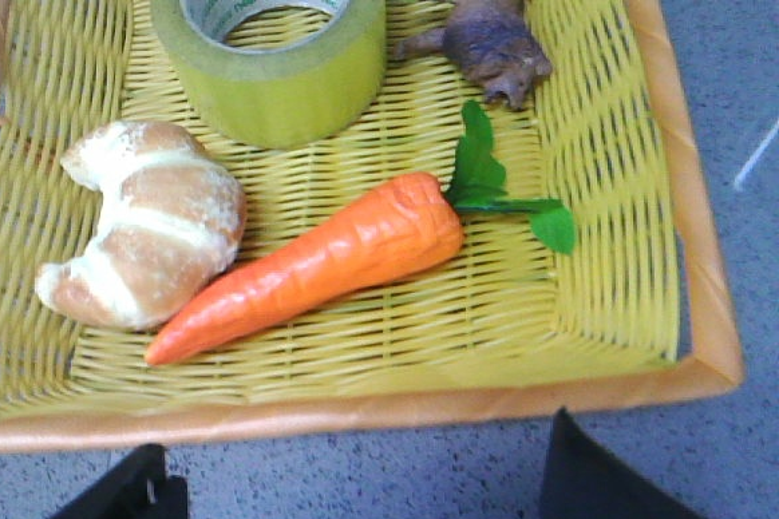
How far left or right should I steer the arm to line up with the carrot @ (399, 230)? Report lengths in millimetres. Roughly 17 mm to the right for the carrot @ (399, 230).
Which way to the tape @ (287, 96) from the tool tip, left or right? The tape @ (287, 96)? left.
To grab the yellow basket @ (518, 331), do I steer left or right? I'm going with right.
To center the brown knobbly root @ (486, 36) on the gripper's axis, what sideways and vertical motion is required? Report lengths in millimetres. That's 61 mm to the right and 80 mm up.
What is the forward (approach-axis) distance from the jaw tips to the yellow basket @ (518, 331)? Report lengths in millimetres. 162 mm or so.
